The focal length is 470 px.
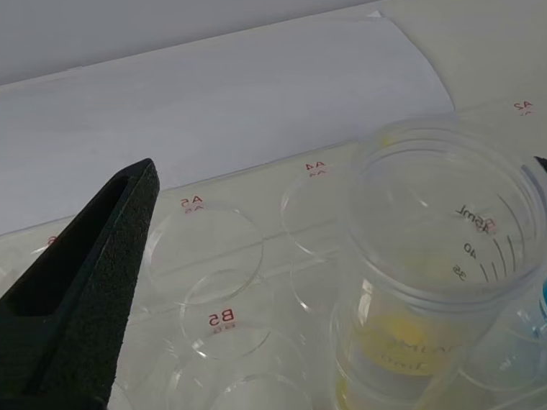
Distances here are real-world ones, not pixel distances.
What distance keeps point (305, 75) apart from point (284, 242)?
114mm

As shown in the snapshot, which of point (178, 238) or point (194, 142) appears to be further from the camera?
point (194, 142)

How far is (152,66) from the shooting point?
11.15 inches

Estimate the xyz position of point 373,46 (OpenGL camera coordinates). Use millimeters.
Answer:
(62, 99, -282)

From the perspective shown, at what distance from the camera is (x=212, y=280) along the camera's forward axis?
19.7cm

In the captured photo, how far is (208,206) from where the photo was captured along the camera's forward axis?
220 millimetres

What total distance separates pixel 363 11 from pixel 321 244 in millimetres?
184

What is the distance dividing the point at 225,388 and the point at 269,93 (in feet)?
0.523

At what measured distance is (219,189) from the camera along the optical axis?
0.225m

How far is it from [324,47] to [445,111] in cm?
8.7

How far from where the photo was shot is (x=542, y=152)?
226 mm

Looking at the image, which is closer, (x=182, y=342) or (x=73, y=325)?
(x=73, y=325)

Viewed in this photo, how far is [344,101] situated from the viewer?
25.5 centimetres

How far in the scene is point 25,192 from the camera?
23.3 cm

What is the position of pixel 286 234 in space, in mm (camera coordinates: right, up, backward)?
(6, -13, -208)

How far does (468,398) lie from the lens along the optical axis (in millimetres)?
163

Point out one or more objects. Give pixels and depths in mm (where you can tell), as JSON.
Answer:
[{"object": "clear yellow tube", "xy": [402, 335]}, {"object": "white paper sheet", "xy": [139, 118], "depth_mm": 258}]

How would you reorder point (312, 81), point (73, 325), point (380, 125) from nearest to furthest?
point (73, 325) < point (380, 125) < point (312, 81)
